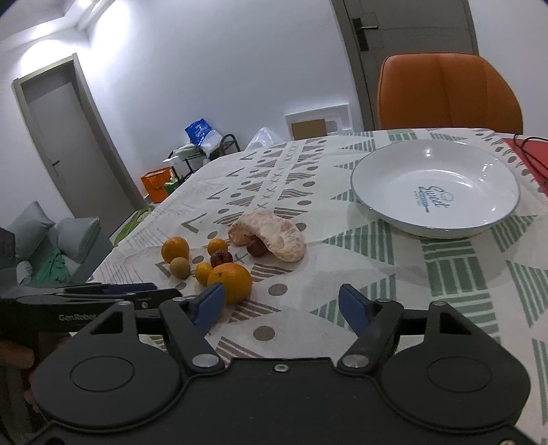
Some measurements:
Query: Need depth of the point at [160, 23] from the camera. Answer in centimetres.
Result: 140.6 centimetres.
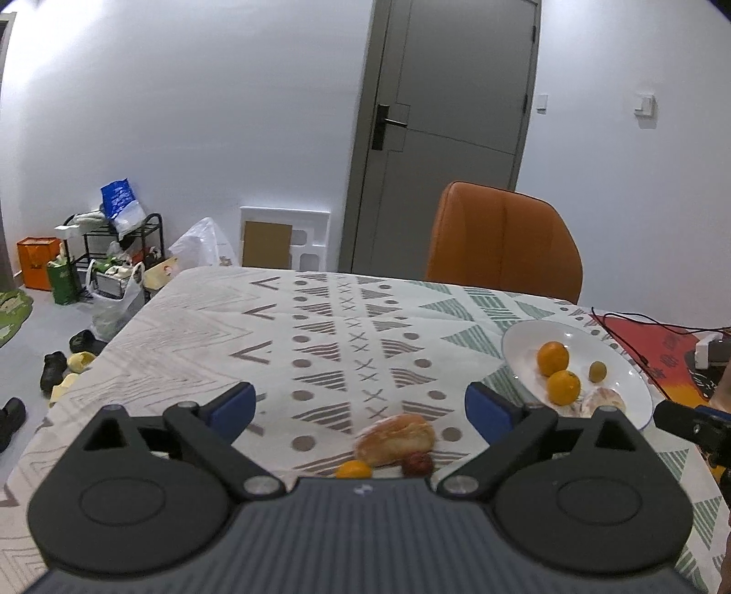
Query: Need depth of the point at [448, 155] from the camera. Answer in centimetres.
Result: 155.0 centimetres.
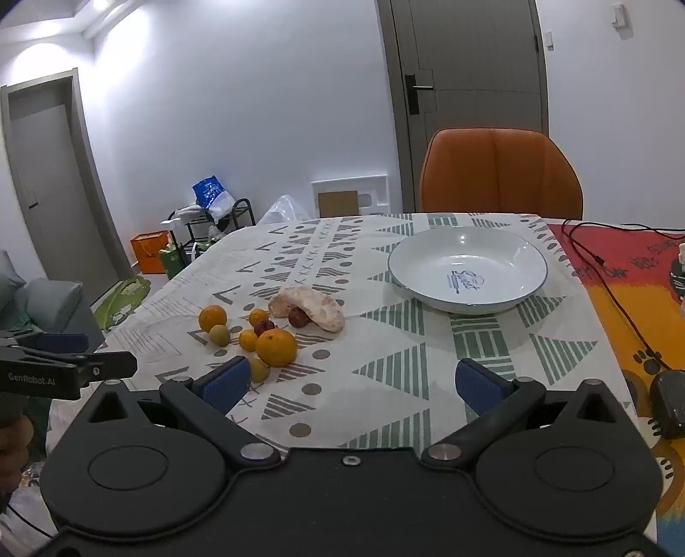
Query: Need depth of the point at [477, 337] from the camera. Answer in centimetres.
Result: 31.7 centimetres.
